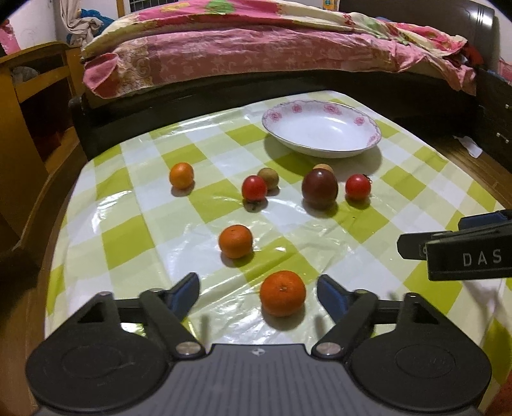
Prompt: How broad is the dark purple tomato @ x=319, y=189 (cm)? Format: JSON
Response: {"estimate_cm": 4.0}

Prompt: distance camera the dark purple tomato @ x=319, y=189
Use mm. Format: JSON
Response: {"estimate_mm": 240}

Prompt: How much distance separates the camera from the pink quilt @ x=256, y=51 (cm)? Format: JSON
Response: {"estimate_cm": 39.2}

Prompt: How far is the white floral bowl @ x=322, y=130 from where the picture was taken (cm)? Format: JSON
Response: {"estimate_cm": 37.0}

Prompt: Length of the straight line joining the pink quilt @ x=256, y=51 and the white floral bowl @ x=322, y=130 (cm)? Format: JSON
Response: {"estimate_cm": 22.0}

